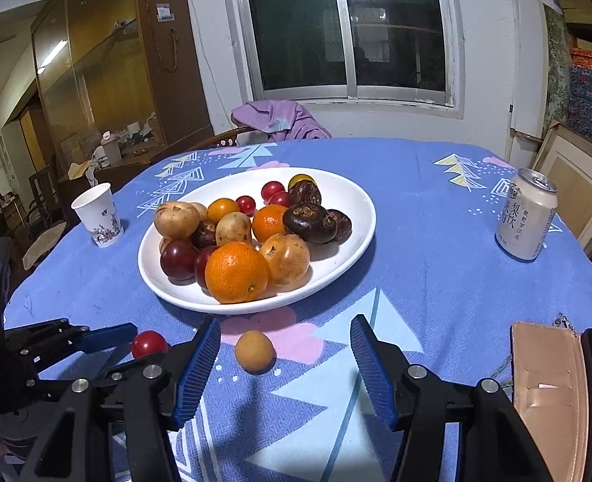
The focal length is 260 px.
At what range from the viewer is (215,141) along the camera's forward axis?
1107 millimetres

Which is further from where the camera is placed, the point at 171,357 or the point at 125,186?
the point at 125,186

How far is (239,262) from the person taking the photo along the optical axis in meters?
0.175

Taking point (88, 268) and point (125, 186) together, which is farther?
point (125, 186)

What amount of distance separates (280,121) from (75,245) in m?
0.909

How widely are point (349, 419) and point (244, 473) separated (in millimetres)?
75

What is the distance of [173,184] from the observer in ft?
1.603

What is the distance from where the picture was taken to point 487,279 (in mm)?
209

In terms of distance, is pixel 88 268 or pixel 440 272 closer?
pixel 440 272

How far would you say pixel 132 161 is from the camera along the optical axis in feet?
3.378

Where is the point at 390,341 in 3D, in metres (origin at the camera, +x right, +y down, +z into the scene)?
(0.071, 0.074, 0.179)

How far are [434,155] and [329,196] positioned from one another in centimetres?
28.3

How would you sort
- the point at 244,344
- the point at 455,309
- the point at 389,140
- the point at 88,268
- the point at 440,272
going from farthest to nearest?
the point at 389,140, the point at 88,268, the point at 440,272, the point at 455,309, the point at 244,344

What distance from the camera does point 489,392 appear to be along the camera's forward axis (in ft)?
0.189

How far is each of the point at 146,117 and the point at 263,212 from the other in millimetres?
1488

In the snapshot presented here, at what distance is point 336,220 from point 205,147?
3.399ft

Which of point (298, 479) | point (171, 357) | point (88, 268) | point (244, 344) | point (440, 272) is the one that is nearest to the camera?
point (171, 357)

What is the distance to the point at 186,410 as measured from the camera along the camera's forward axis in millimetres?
64

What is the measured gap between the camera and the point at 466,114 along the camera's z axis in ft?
3.334

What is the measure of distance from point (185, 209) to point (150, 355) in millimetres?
141

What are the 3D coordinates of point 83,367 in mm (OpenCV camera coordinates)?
(-203, 118, 170)

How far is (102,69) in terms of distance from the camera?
0.906 metres

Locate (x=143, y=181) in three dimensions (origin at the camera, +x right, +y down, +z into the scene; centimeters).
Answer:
(-35.7, -14.5, 53.7)
